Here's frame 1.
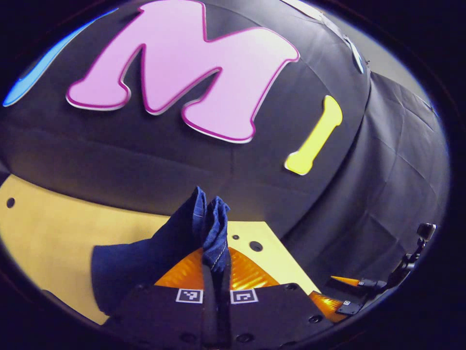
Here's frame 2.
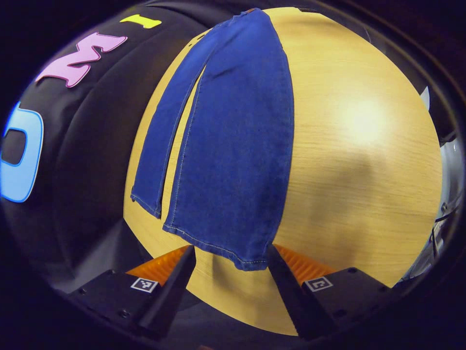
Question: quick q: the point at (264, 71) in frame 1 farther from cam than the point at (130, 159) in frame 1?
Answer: No

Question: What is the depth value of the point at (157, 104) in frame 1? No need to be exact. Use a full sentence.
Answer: The camera sees the point at (157, 104) in frame 1 at a depth of 203 millimeters.

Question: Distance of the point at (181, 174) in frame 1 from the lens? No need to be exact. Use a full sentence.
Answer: The range from the camera to the point at (181, 174) in frame 1 is 323 millimeters.

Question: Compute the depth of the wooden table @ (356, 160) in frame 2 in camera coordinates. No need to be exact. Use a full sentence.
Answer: Seen from the camera, the wooden table @ (356, 160) in frame 2 lies at a depth of 109 millimeters.

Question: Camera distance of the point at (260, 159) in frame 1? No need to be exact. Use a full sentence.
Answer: The z-distance from the camera to the point at (260, 159) in frame 1 is 363 millimeters.

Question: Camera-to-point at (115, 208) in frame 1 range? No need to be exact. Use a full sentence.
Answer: In camera coordinates, the point at (115, 208) in frame 1 has a depth of 355 millimeters.

